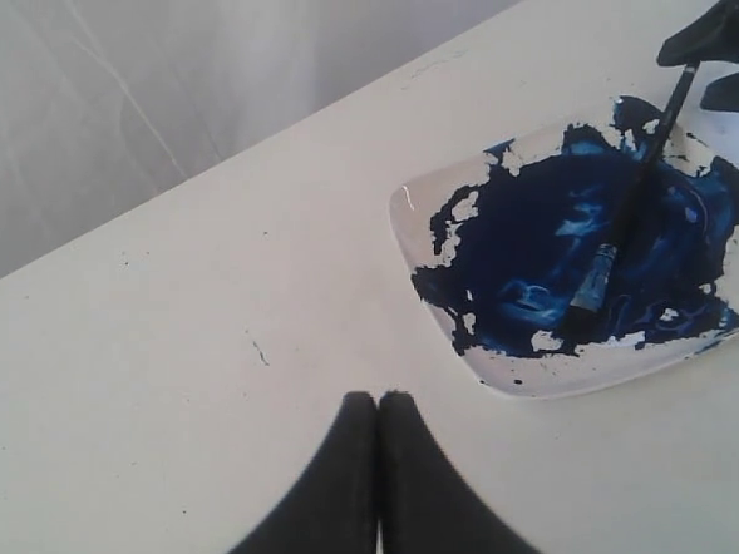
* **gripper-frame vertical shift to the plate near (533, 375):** down by 12 centimetres
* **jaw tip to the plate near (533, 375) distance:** 29 centimetres
